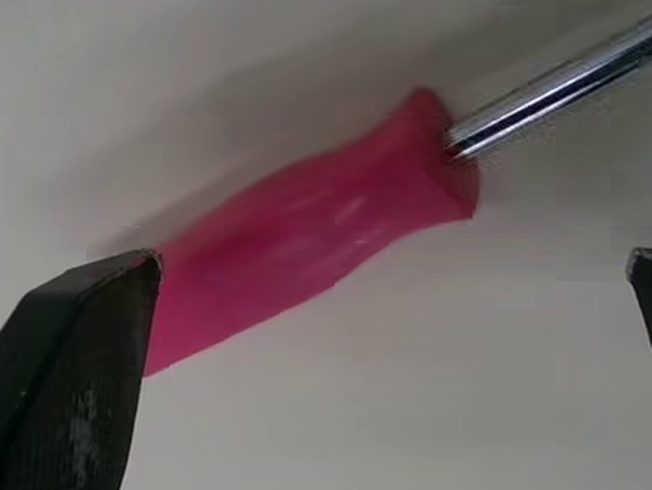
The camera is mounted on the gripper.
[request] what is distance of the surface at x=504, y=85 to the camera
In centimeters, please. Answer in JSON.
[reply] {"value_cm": 9.9}
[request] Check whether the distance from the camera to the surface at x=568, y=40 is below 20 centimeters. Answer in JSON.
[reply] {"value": true}
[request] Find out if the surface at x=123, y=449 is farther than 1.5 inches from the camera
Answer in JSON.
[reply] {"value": true}
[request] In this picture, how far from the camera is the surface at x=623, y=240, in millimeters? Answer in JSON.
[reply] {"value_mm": 104}
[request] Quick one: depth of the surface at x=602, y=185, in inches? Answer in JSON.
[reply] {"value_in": 3.9}
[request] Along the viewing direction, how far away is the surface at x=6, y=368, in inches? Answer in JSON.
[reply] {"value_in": 2.5}
